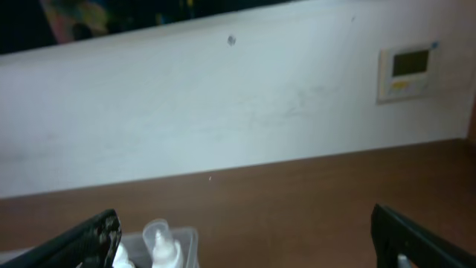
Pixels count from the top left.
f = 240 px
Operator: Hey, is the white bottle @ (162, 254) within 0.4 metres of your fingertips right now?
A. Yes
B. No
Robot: A
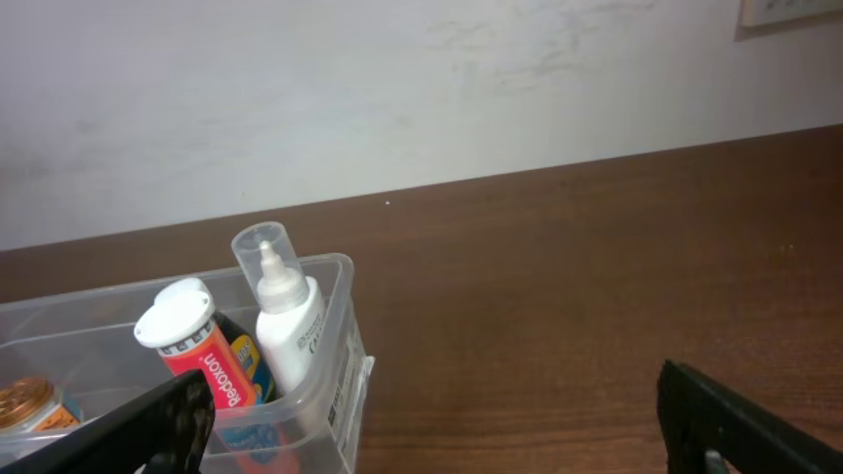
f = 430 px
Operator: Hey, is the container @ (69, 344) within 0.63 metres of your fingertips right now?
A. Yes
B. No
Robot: A
